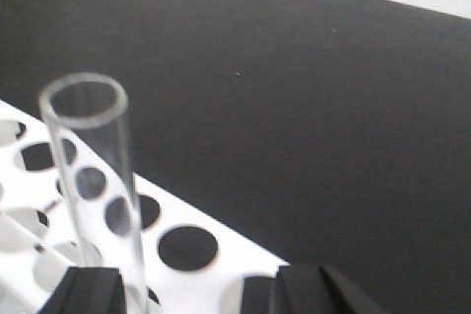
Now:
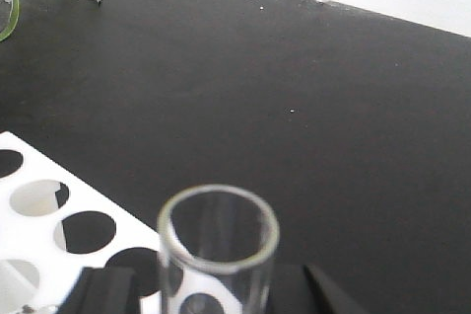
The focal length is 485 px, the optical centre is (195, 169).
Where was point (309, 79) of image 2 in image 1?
[254, 45]
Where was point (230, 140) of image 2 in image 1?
[180, 101]
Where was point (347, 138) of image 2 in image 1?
[285, 94]
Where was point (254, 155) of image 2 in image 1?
[202, 112]
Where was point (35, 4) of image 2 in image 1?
out of view
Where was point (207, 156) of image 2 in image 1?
[159, 115]
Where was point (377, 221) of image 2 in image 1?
[308, 160]
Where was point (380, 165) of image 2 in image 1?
[314, 115]
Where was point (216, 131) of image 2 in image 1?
[167, 94]
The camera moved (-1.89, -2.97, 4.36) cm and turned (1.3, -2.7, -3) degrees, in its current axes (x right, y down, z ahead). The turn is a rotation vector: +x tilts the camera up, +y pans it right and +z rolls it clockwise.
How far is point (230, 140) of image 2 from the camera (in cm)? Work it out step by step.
Same point in image 1: (180, 101)
Lens distortion: small
Without the rotation = (180, 101) rotated by (-1.3, 2.7, 3) degrees = (206, 112)
Disparity in y = 112 - 140 = -28 px
Pixels from centre = 112 - 169 = -57 px
Depth = (focal length * move down - pixels from centre * move ahead) / disparity = (485 * (-2.97) - (-57) * 4.36) / (-28) = (-1440.45 - (-248.52)) / (-28) = -1191.93 / (-28) = 42.6 cm
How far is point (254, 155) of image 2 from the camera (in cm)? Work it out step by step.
Same point in image 1: (202, 112)
Lens distortion: small
Without the rotation = (202, 112) rotated by (-1.3, 2.7, 3) degrees = (228, 124)
Disparity in y = 124 - 155 = -31 px
Pixels from centre = 124 - 169 = -45 px
Depth = (focal length * move down - pixels from centre * move ahead) / disparity = (485 * (-2.97) - (-45) * 4.36) / (-31) = (-1440.45 - (-196.2)) / (-31) = -1244.25 / (-31) = 40.1 cm
